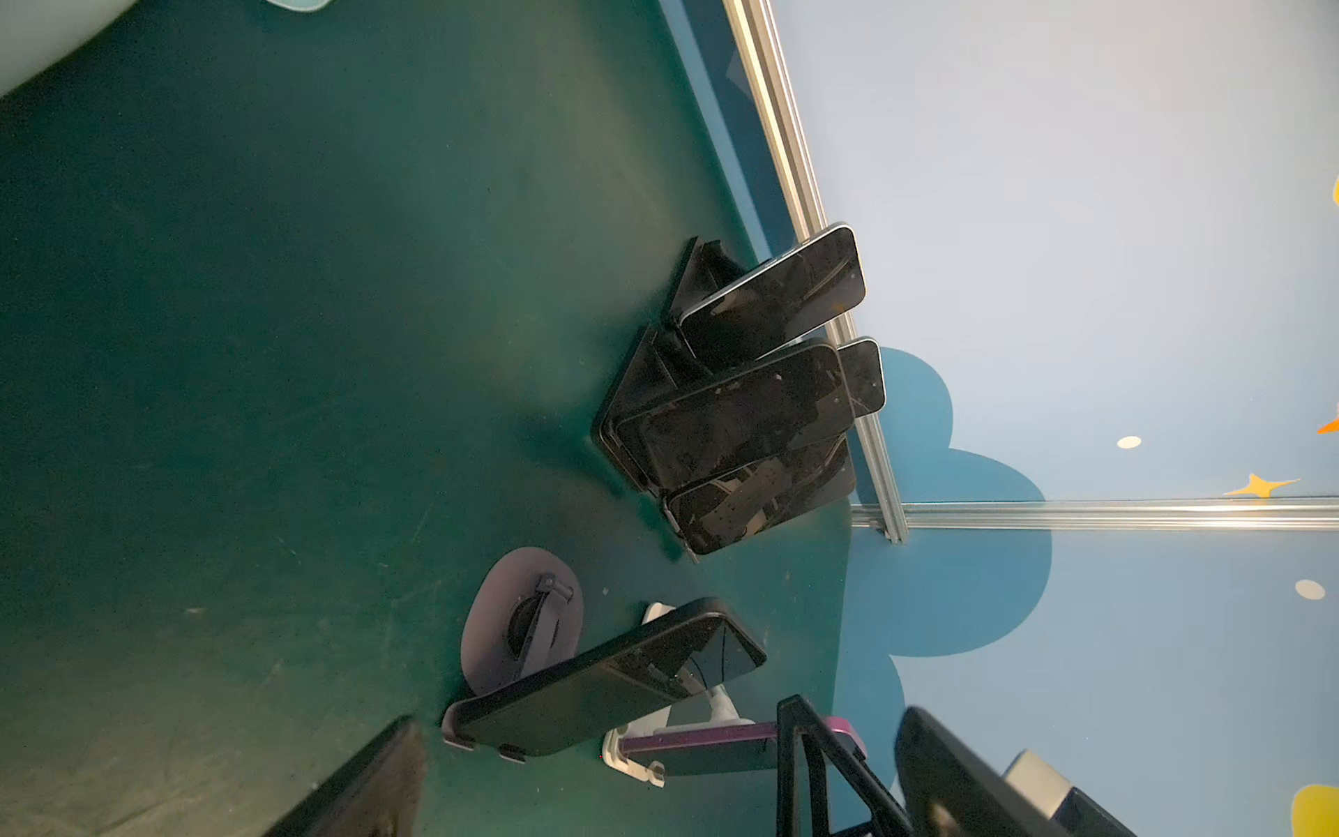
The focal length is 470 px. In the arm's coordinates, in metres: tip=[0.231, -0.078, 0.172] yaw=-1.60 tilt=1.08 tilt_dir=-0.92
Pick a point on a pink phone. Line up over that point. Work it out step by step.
Pink phone: pixel (723, 741)
Spot straight below the gripper: (316, 628)
Offset right in the image ≈ 0.186 m
Offset up in the image ≈ -0.084 m
Image right, in the arm's axes = (cos(yaw), sin(yaw)) = (cos(-1.60), sin(-1.60)) = (-0.029, -1.000)
Image up, in the arm's axes = (-sin(yaw), cos(yaw)) = (1.000, -0.029)
Move = offset right × image right + offset up × image up = 0.186 × (-0.029, -1.000) + (-0.084) × (1.000, -0.029) = (-0.089, -0.184) m
Goal = tip + move = (0.231, -0.078) + (-0.089, -0.184) = (0.142, -0.262) m
Length of the move = √((-0.089)² + (-0.184)²) = 0.204 m
Already lined up (within 0.02 m)? 0.204 ≥ 0.02, so no
